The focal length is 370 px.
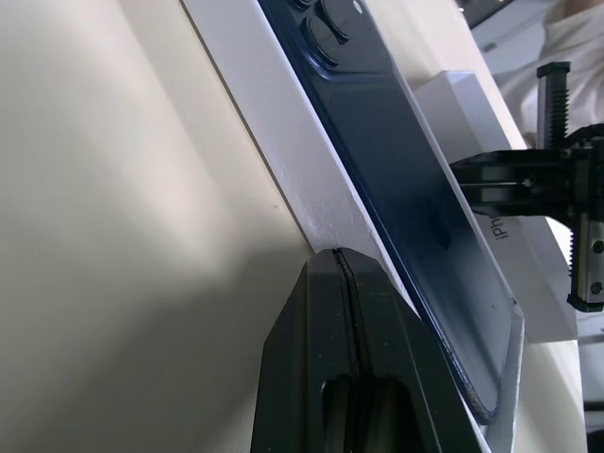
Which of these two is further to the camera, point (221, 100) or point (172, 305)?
point (221, 100)

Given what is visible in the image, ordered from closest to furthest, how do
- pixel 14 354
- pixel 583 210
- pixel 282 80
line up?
pixel 14 354 → pixel 282 80 → pixel 583 210

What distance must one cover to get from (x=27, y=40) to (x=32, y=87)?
1.2cm

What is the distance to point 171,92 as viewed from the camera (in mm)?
100

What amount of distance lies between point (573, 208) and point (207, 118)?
170mm

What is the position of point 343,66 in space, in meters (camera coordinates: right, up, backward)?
(0.013, 0.051, -0.117)

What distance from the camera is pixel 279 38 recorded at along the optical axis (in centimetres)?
9.7

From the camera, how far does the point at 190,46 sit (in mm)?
110

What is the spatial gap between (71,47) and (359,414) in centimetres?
10.0

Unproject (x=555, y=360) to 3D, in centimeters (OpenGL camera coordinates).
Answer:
(19.0, -10.0, -27.6)

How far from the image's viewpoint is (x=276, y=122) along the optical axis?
101 mm

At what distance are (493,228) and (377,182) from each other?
14.9 centimetres

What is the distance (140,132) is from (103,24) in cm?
3.2

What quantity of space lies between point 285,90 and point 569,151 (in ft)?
0.503

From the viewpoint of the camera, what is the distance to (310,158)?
0.098m

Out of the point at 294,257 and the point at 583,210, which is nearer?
the point at 294,257

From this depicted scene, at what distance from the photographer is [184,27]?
11.2 centimetres

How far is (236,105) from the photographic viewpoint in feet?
0.378

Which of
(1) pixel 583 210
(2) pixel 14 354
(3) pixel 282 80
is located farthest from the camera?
(1) pixel 583 210

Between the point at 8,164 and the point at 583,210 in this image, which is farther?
the point at 583,210

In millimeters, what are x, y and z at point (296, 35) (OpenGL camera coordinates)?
(-2, 54, -103)

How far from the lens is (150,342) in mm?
74

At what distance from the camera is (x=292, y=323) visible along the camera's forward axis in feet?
0.215
